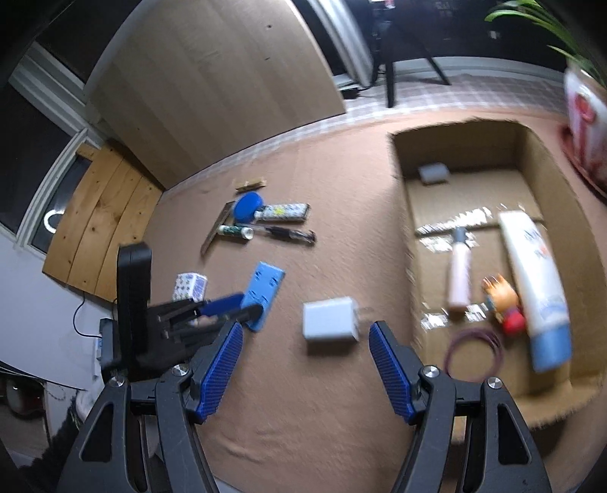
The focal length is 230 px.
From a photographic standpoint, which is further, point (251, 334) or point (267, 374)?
point (251, 334)

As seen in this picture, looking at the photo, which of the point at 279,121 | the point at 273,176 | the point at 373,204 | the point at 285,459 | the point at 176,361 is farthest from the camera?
the point at 279,121

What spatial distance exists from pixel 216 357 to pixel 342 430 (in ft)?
0.532

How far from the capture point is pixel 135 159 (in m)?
0.548

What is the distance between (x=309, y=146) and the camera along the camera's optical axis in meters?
0.352

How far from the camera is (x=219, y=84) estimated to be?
0.330m

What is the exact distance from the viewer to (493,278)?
16.0 centimetres

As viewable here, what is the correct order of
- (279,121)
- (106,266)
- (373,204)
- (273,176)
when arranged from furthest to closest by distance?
(106,266) > (279,121) > (273,176) > (373,204)

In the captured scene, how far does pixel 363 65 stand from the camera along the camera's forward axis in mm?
333

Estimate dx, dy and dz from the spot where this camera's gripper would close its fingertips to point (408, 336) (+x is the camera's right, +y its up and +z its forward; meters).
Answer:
(0.090, -0.029, 0.055)

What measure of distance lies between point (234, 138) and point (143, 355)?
0.455m

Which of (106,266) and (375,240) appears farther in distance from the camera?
(106,266)

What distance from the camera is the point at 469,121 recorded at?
0.525 feet

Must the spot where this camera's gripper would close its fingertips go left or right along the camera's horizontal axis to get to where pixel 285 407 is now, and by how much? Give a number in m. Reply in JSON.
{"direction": "left", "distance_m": 0.020}

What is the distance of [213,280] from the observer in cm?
33.1

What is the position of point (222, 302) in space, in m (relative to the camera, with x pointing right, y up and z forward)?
(-0.097, -0.047, 0.263)

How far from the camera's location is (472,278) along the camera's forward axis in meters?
0.170

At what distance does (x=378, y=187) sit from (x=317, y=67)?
0.811 ft

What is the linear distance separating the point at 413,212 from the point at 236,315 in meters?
0.212

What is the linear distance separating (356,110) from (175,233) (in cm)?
44.3

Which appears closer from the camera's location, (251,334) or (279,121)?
(251,334)

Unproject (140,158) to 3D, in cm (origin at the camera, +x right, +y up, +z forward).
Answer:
(-47.4, 30.1, 50.6)

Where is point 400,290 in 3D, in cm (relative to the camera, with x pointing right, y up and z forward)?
(9.0, -2.6, 20.5)

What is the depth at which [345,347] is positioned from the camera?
20.8 centimetres

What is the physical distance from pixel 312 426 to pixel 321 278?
15.6cm

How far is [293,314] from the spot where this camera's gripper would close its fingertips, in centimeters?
12.0

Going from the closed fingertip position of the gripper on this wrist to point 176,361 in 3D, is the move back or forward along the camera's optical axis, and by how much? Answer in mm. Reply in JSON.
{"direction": "forward", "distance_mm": 22}
